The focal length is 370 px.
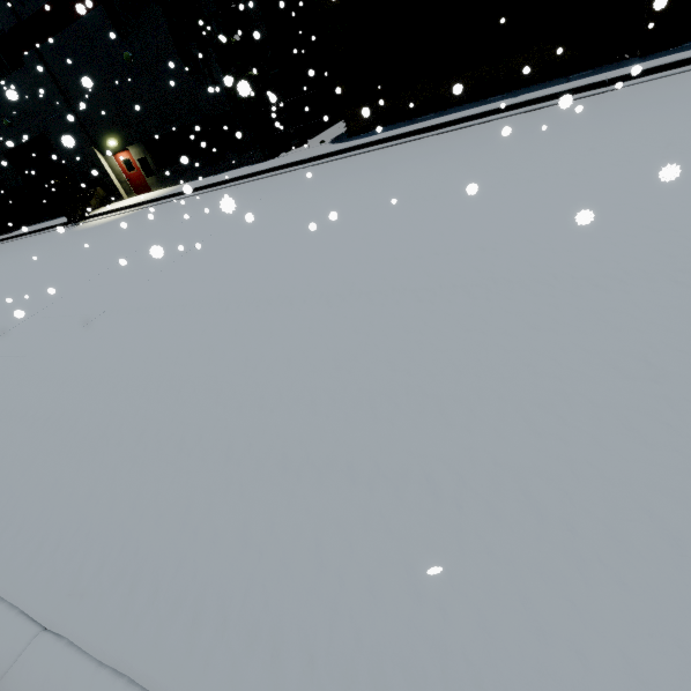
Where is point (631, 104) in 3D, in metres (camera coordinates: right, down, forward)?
(6.75, -5.67, 8.95)

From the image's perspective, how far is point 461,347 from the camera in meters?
3.74

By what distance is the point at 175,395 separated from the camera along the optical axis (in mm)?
4504

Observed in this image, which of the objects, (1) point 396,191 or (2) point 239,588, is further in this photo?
(1) point 396,191

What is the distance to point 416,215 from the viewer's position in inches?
280

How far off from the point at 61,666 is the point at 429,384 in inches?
130

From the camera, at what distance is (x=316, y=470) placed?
3035 millimetres

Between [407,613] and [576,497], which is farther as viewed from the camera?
[576,497]

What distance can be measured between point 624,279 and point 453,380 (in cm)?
220

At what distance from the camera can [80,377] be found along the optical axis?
565cm

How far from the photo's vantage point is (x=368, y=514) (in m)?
2.59

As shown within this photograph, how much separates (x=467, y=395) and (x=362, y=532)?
1450 millimetres

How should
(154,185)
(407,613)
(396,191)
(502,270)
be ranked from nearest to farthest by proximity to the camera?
(407,613), (502,270), (396,191), (154,185)

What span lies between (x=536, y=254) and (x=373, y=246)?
2655mm

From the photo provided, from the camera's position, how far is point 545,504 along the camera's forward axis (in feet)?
7.66

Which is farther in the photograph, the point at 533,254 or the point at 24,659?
the point at 533,254

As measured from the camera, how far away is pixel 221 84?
1675 centimetres

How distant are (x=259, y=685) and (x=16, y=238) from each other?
33.0 meters

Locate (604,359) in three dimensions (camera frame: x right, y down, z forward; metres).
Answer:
(2.18, 0.12, 3.13)

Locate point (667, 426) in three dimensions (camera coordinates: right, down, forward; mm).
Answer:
(2180, 555, 2522)

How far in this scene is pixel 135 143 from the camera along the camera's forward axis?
20190 mm

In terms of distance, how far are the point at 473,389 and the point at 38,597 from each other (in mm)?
3847

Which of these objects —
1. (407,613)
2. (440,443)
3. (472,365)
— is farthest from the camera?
(472,365)
